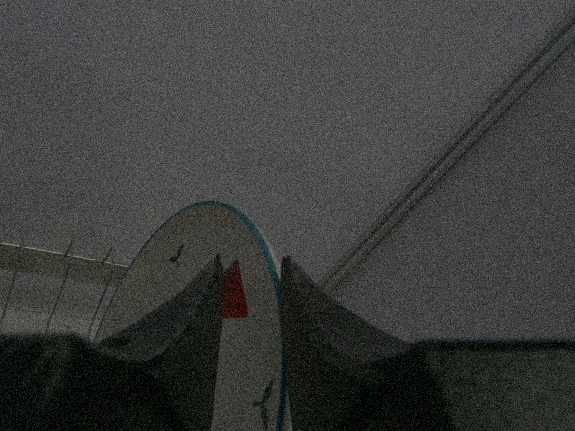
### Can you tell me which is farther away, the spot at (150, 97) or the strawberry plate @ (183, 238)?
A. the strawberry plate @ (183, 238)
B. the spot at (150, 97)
B.

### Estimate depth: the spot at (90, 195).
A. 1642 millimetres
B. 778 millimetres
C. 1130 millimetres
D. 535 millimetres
D.

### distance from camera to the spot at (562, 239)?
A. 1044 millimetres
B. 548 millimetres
B.

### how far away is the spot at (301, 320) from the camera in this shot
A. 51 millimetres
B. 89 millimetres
B.

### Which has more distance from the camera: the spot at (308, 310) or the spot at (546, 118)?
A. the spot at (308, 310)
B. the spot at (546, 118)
B.

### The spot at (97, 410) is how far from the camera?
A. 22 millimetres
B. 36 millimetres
B.

